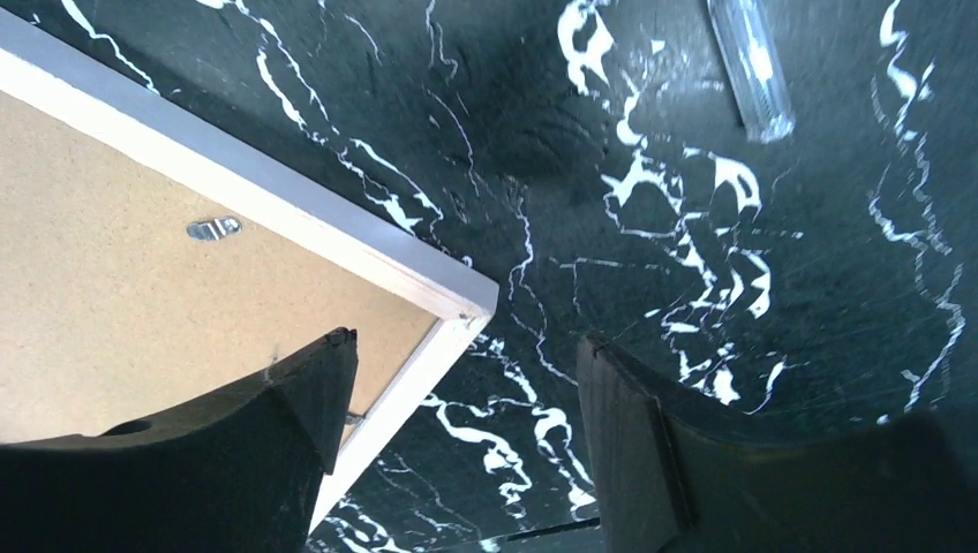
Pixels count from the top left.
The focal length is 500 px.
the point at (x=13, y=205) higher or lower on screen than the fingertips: Higher
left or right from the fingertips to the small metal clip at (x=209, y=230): Left
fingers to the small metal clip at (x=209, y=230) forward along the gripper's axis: 0.060 m
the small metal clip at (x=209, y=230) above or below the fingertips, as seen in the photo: Above
